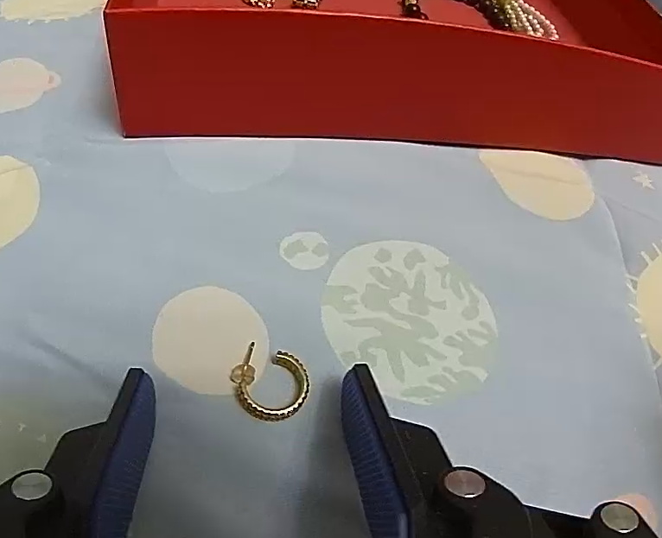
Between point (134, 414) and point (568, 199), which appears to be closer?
point (134, 414)

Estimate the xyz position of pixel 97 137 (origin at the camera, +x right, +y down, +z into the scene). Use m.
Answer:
(-0.078, -0.045, 0.165)

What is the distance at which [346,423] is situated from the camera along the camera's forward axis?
11.9 centimetres

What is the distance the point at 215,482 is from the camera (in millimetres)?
113

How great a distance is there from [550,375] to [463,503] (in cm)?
8.1

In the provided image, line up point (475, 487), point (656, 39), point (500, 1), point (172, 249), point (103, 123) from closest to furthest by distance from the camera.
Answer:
point (475, 487), point (172, 249), point (103, 123), point (656, 39), point (500, 1)

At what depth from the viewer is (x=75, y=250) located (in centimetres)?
14.0

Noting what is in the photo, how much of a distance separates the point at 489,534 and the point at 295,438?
2.45 inches

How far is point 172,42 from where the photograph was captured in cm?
14.0

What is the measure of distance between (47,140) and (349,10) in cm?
15.5

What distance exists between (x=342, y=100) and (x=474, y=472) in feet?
0.405

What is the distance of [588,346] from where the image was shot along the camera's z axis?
15.2 cm

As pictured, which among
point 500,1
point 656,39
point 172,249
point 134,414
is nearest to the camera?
point 134,414

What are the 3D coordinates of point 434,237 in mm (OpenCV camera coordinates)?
(32, -10, 165)

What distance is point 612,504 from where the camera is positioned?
73 mm

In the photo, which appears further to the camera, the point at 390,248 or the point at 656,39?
the point at 656,39

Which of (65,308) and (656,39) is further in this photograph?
(656,39)

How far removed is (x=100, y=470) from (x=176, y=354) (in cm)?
5.0

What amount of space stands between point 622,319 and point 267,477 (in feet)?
0.409

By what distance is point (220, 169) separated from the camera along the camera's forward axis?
0.166m

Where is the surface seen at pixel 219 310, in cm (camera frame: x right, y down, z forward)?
(-2.9, 1.1, 13.8)

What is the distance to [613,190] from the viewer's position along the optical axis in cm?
19.6

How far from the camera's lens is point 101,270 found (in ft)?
0.452
